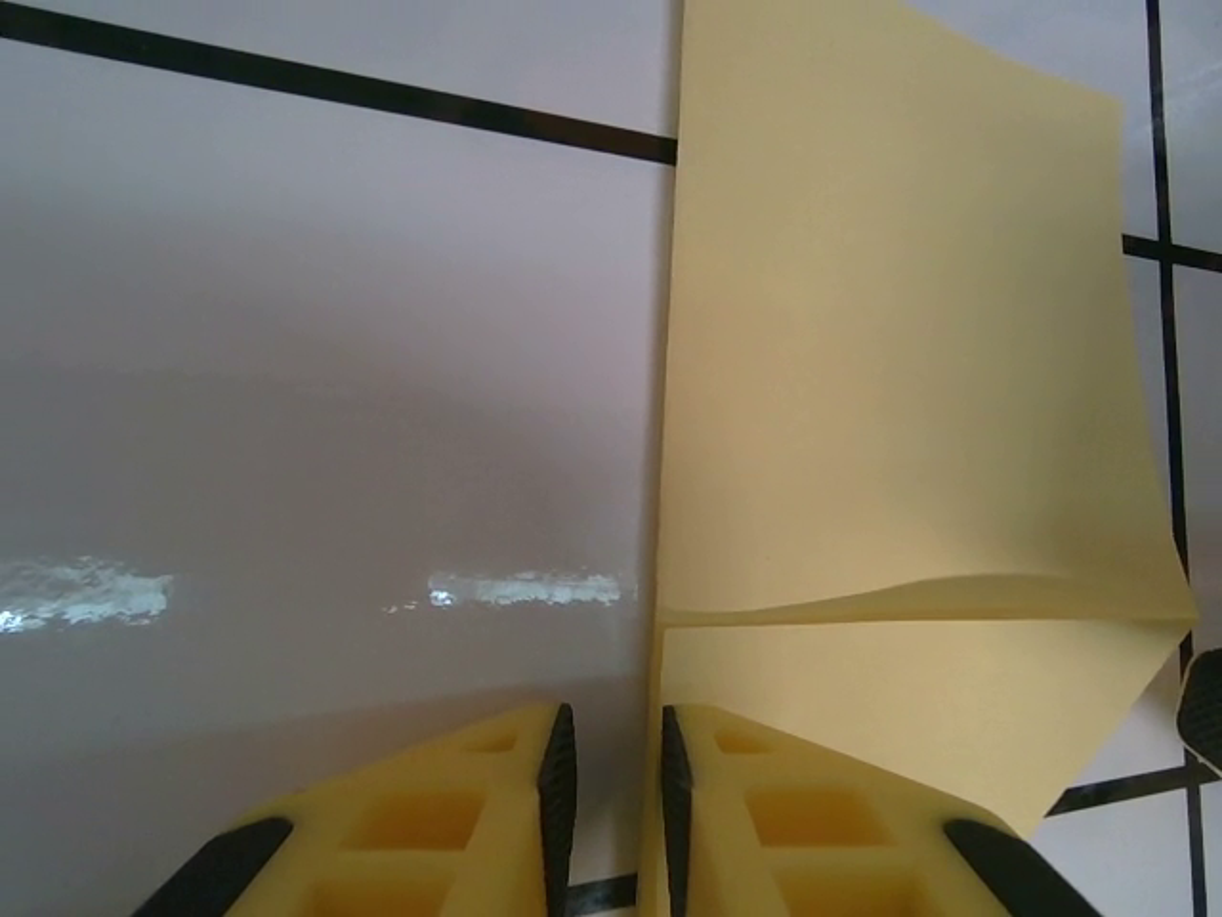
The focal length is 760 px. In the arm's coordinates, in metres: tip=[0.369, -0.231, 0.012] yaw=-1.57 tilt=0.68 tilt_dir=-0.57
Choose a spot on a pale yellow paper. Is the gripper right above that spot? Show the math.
Pale yellow paper: pixel (905, 449)
Going straight down, the gripper lands at: (605, 730)
Offset right in the image: about 0.051 m
Offset up in the image: about 0.038 m
Image right, in the arm's axes = (cos(yaw), sin(yaw)) = (cos(-1.57), sin(-1.57)) = (0.001, -1.000)
Image up, in the arm's axes = (-sin(yaw), cos(yaw)) = (1.000, 0.001)
Move = offset right * image right + offset up * image up = 0.051 * (0.001, -1.000) + 0.038 * (1.000, 0.001) = (0.038, -0.051) m
New position = tip + move = (0.369, -0.231) + (0.038, -0.051) = (0.407, -0.282) m
Distance to move = sqrt(0.038^2 + (-0.051)^2) = 0.064 m
Lined up (within 0.02 m)? 0.064 >= 0.02, so no
